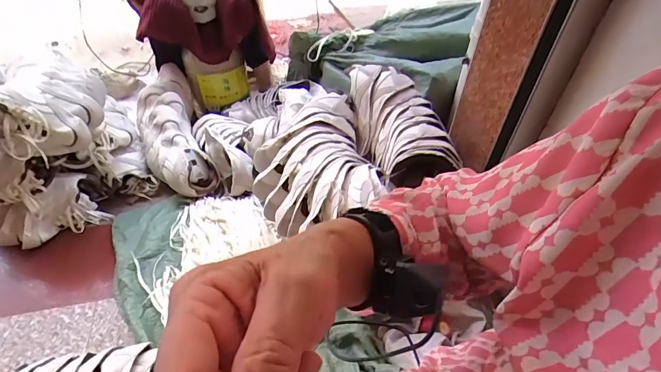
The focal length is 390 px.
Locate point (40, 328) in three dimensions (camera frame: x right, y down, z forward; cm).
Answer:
(-62.4, 30.7, 83.1)

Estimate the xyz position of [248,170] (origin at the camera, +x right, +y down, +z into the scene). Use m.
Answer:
(-0.230, -0.043, 1.080)

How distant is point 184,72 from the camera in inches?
53.23

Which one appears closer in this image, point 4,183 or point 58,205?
point 4,183

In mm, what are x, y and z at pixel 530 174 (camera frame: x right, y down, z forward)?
(134, -8, 259)

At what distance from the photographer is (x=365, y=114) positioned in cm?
91.9

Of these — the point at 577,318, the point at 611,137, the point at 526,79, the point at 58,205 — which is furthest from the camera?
the point at 58,205

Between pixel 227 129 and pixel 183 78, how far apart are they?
287 millimetres

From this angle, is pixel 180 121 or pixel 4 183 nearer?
pixel 4 183

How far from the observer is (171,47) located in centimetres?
126.3

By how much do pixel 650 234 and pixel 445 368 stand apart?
0.847 ft

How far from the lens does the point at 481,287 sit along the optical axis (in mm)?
377

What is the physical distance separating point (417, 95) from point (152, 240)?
74.4 cm

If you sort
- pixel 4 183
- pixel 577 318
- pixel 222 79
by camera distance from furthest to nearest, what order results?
pixel 222 79 > pixel 4 183 > pixel 577 318

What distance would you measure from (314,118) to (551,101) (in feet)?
1.608

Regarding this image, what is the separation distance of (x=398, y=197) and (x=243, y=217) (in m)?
0.747

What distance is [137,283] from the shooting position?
0.875 metres

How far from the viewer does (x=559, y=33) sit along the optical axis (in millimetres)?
548

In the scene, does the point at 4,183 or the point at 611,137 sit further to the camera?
the point at 4,183

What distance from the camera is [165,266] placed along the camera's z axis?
3.020ft

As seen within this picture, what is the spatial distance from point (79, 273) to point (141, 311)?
0.358 metres

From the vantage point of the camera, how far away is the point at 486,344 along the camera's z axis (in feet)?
1.345

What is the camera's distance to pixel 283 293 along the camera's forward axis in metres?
0.151
